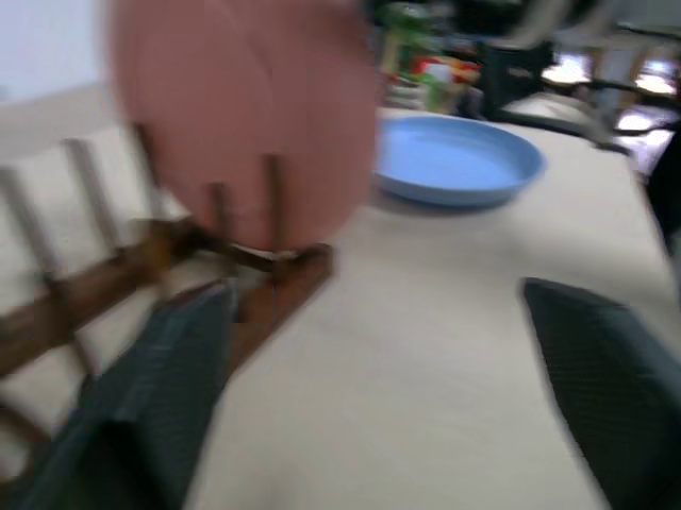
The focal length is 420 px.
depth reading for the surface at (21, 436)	18.4 centimeters
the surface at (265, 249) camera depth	25.9 centimeters
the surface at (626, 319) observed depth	7.2 centimeters
